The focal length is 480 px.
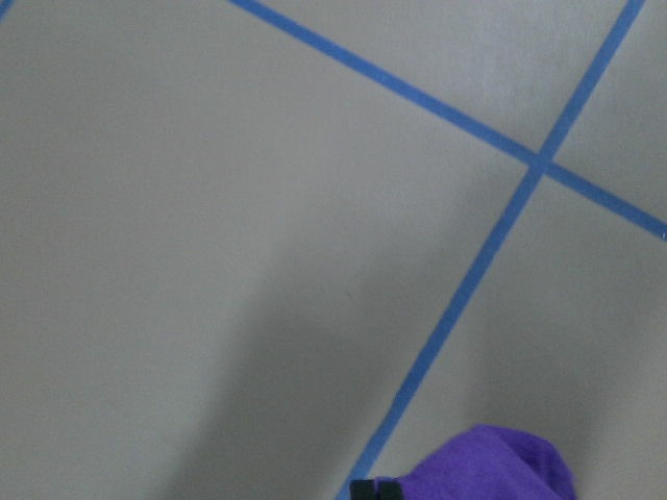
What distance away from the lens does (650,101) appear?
0.341 m

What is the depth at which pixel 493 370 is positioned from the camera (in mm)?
326

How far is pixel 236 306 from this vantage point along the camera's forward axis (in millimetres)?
348

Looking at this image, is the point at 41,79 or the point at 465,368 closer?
the point at 465,368

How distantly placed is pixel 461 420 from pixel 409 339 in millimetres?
63

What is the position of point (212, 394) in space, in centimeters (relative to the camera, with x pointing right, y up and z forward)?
(-8.7, -10.3, 34.1)

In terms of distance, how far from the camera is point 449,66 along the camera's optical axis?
1.178ft

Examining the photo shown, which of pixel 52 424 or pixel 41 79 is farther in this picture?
pixel 41 79

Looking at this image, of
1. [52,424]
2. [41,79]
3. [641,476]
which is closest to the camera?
[641,476]

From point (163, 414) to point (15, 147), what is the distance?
0.801ft

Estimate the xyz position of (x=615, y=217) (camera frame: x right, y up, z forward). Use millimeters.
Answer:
(193, 22, 332)

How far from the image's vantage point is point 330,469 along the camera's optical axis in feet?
1.071

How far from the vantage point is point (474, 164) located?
0.346 m

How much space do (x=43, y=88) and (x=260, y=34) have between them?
0.182 m

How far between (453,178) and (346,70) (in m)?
0.116

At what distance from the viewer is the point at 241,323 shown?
346 mm

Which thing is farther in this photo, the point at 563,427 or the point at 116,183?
the point at 116,183

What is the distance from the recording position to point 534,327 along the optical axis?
32.7cm

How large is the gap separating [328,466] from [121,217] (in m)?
0.237

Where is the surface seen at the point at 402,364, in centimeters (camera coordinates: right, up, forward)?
(4.7, -8.0, 33.2)

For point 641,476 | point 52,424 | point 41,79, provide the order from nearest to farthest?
1. point 641,476
2. point 52,424
3. point 41,79

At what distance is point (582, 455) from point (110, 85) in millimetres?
437

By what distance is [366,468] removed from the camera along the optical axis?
0.323 m
